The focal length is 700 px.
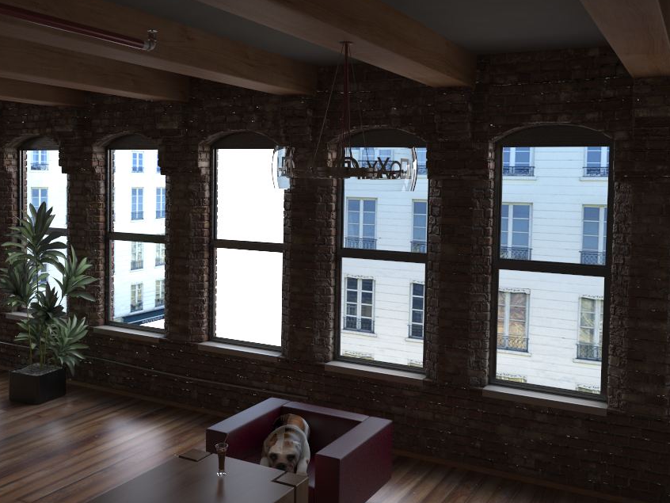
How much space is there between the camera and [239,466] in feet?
14.8

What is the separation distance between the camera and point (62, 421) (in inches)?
270

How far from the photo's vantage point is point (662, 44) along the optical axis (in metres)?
3.72

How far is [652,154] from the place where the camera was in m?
5.03

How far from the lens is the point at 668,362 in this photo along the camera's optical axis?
5151 millimetres

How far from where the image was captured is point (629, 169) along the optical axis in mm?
5112

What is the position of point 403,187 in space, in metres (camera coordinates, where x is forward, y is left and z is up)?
(3.65, -0.36, 0.34)

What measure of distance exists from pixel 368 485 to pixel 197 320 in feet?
9.63

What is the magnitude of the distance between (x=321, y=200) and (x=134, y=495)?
3.15m

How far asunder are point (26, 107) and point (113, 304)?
2.53 metres

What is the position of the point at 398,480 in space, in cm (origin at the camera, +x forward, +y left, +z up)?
(568, -50, -181)

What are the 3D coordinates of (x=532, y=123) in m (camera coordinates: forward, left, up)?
(5.40, -1.53, 1.00)

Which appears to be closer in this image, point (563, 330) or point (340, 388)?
point (563, 330)

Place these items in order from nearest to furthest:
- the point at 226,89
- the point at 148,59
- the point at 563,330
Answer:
the point at 148,59 → the point at 563,330 → the point at 226,89

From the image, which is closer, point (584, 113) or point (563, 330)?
point (584, 113)

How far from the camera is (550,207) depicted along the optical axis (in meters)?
5.63

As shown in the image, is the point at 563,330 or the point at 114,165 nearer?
the point at 563,330

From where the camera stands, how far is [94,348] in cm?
786

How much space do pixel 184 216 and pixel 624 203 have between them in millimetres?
4154

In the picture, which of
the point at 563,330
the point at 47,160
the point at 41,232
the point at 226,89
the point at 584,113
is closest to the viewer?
the point at 584,113

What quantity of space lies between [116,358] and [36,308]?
1.02 meters

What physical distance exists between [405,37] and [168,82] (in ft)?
10.4

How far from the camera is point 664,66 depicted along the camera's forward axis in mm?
4410
